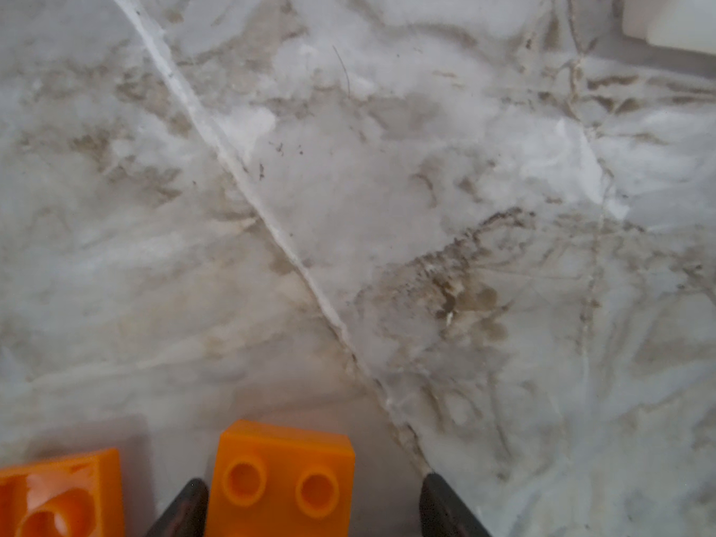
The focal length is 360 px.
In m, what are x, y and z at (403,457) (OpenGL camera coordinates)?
(0.012, -0.050, -0.099)

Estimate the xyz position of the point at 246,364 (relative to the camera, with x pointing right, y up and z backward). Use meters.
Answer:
(-0.033, -0.026, -0.099)

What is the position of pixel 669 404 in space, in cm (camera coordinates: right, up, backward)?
(8.8, -3.7, -11.2)

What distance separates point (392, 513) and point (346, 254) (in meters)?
0.069

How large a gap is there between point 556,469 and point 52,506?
0.433 feet

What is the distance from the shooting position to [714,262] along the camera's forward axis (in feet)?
0.402

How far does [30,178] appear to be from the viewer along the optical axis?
0.334 ft

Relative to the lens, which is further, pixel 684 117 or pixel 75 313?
pixel 684 117

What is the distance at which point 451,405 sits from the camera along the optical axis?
4.08 inches

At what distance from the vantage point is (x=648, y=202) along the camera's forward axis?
0.407 feet

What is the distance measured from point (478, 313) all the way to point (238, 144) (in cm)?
8.8

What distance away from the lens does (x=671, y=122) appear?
131 mm

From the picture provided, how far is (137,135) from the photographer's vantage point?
10.9 centimetres

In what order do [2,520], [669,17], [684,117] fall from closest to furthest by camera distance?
[2,520], [669,17], [684,117]

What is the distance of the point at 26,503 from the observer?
0.078m

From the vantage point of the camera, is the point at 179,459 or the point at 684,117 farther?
the point at 684,117

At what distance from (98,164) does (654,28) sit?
157 mm

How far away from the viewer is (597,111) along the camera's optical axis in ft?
0.422

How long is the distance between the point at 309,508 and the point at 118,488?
0.051 metres

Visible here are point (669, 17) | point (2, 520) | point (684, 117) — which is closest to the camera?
point (2, 520)

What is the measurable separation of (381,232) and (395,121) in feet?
0.114

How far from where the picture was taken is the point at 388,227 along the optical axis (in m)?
0.112
